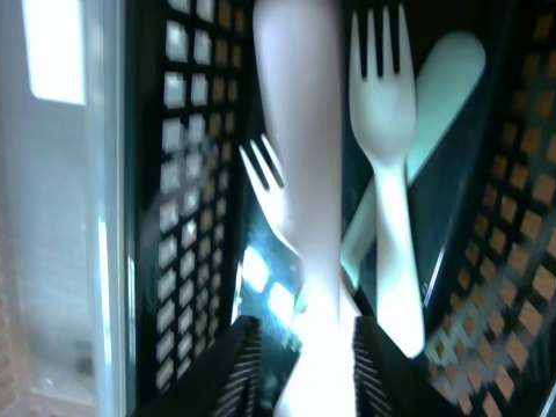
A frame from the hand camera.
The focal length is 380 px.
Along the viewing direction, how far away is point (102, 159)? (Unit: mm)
roughly 90 millimetres
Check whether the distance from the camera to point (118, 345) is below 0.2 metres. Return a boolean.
true
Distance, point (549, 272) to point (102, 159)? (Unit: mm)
roughly 123 millimetres
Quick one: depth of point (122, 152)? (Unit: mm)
roughly 91 millimetres
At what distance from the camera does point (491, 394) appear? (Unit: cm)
roughly 12.2 centimetres
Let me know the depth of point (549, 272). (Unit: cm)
roughly 10.3 centimetres
